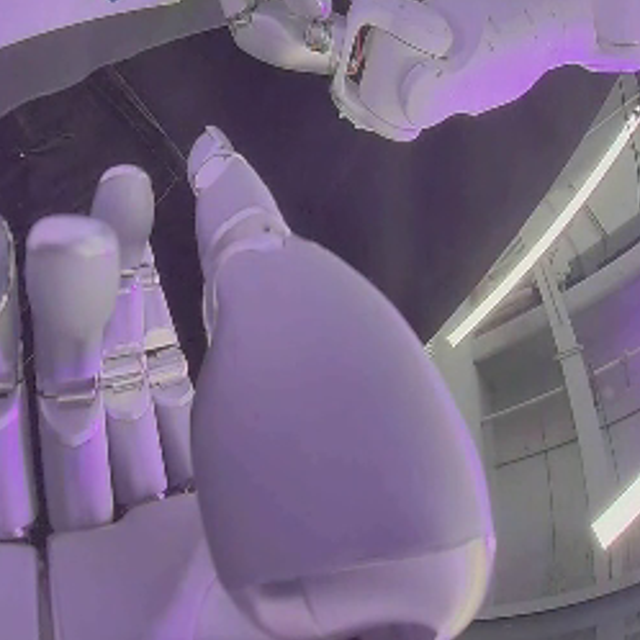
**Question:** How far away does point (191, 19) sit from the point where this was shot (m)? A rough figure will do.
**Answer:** roughly 0.38 meters

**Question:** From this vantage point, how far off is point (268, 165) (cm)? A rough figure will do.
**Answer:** roughly 99 centimeters

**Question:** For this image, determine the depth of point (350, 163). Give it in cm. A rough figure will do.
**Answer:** roughly 102 centimeters

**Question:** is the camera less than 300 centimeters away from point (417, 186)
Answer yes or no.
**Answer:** yes

